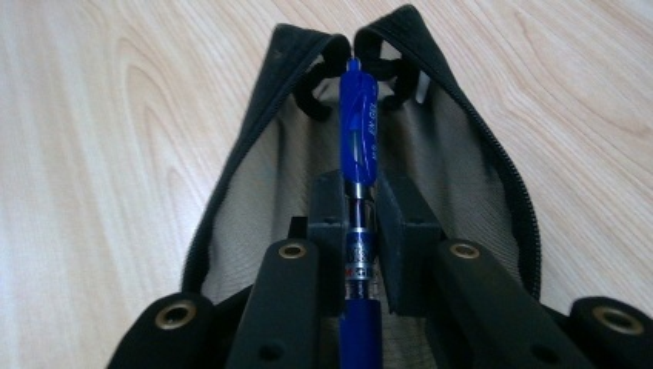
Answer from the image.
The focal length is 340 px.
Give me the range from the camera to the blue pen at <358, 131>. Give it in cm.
11.0
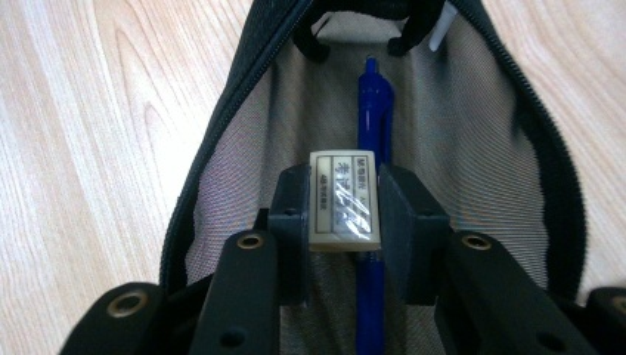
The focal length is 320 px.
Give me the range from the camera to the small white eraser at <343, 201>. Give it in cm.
10.0
